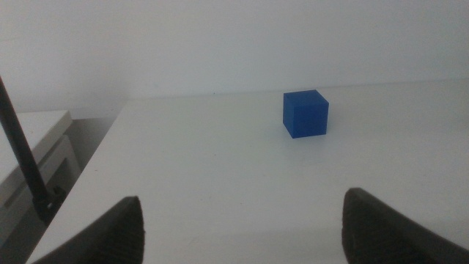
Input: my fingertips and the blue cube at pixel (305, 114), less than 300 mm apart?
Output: No.
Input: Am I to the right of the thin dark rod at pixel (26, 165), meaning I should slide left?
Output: Yes.
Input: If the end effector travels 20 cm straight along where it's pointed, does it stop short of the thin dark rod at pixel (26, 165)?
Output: Yes.
